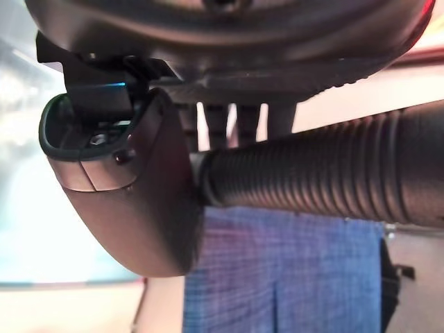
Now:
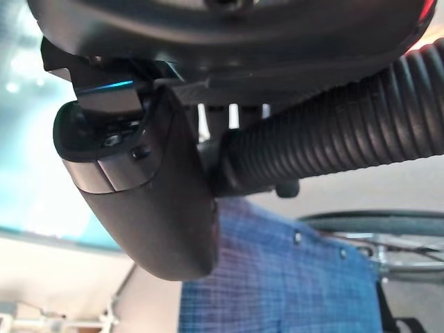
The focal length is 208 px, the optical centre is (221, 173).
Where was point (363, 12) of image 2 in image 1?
on the gripper
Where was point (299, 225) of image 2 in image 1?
hidden
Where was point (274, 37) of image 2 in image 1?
on the gripper
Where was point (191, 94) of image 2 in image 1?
on the gripper
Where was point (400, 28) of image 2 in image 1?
on the gripper
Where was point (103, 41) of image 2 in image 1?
on the gripper
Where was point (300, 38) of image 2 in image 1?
on the gripper
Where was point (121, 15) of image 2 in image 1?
on the gripper
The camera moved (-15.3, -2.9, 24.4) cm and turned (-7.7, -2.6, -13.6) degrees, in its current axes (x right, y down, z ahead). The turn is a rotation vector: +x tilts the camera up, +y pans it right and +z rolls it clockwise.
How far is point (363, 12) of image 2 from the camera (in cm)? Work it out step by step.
In image 1: it moves with the camera, so can't triangulate
Depth ≈ 4.0 cm
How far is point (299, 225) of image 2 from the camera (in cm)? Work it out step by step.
In image 1: hidden, so can't triangulate
Depth ≈ 22.0 cm
